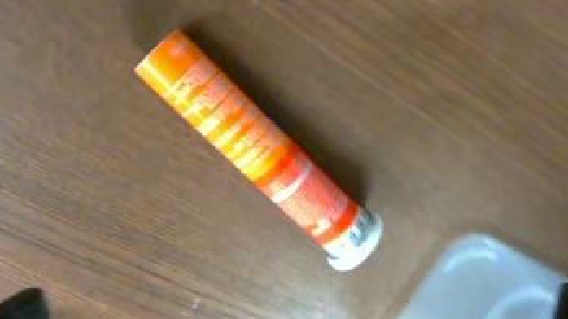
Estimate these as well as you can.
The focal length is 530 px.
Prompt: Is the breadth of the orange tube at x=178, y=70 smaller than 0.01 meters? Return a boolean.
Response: False

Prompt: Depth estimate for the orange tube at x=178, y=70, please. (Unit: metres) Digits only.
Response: 0.233

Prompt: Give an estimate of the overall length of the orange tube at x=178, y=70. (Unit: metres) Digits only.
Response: 0.137

